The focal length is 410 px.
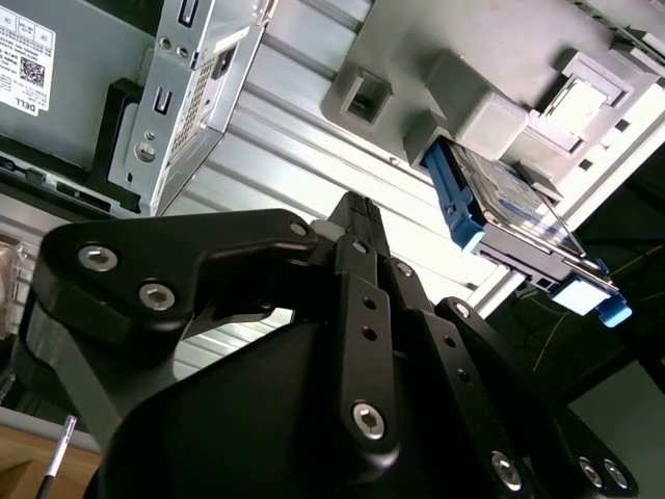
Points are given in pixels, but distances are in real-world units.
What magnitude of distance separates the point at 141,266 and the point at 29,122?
0.17 m

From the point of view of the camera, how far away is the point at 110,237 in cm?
7.9

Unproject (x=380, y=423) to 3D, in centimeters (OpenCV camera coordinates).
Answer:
(0.8, 2.8, 6.6)

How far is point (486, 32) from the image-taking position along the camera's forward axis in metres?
0.30

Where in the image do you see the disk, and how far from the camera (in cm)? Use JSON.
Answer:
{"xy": [499, 208], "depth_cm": 23.9}

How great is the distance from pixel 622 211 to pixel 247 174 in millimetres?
1309

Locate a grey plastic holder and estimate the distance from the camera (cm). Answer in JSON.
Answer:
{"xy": [488, 115], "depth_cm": 19.7}

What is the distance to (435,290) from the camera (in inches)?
17.58

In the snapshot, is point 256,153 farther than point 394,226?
No

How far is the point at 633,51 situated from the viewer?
28.1cm

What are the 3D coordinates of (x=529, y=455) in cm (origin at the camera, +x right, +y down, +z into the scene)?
(4.4, 4.6, 9.0)

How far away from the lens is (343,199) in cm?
16.3

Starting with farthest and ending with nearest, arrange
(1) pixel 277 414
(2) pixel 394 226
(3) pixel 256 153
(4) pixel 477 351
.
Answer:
1. (2) pixel 394 226
2. (3) pixel 256 153
3. (4) pixel 477 351
4. (1) pixel 277 414

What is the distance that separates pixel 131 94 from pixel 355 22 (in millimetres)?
196

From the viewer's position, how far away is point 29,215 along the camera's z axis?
1.355 feet

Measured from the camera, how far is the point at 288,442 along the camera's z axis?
0.06 meters

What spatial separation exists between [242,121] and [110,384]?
31.6 centimetres

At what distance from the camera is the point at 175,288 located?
7.5cm

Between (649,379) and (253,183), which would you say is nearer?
(253,183)
